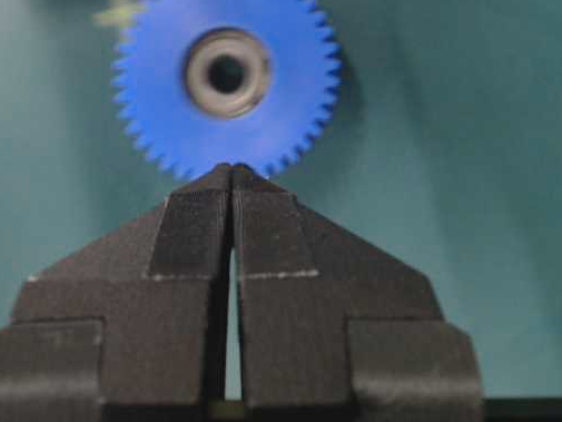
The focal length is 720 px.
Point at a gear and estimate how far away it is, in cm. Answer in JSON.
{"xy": [154, 55], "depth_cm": 26.8}
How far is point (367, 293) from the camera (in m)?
0.085
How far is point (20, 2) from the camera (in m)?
0.295
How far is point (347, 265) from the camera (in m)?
0.094
